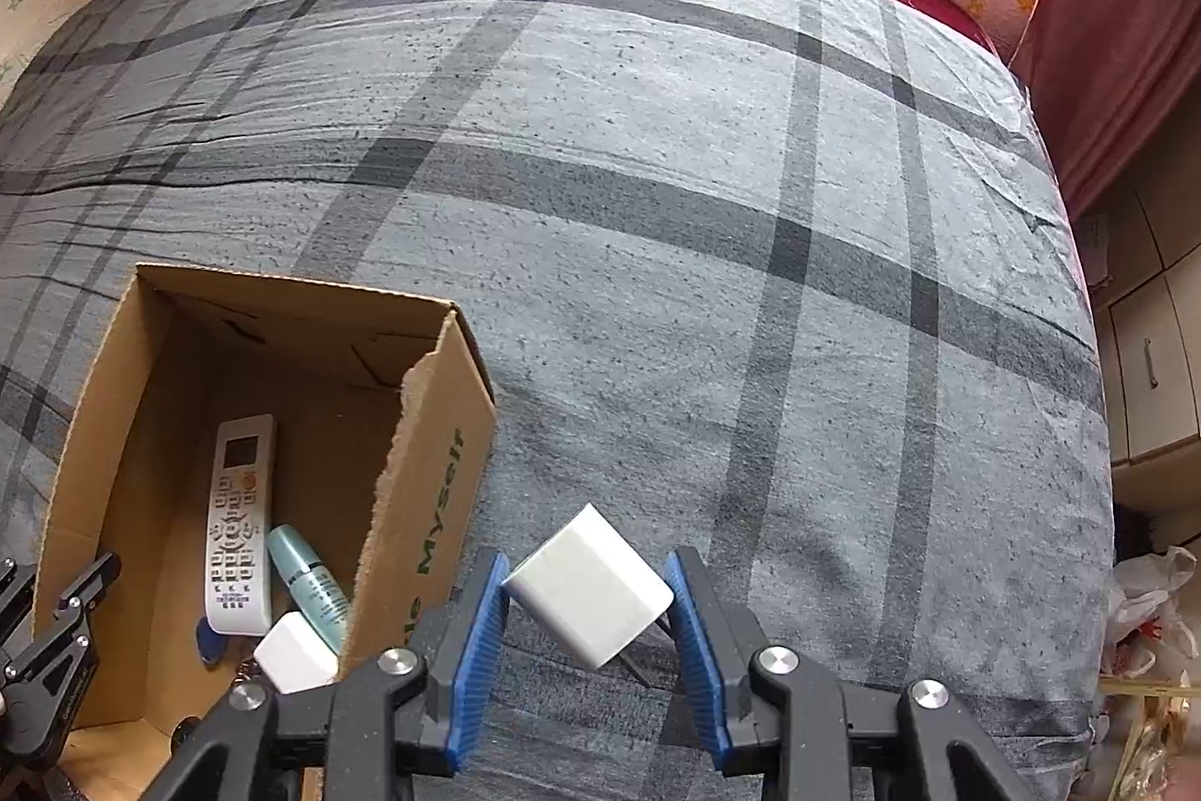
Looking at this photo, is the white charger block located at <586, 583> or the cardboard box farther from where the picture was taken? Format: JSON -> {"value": "cardboard box"}
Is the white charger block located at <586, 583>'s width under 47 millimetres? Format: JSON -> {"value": true}
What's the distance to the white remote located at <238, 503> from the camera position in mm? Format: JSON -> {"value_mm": 256}
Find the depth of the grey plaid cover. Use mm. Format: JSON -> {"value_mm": 336}
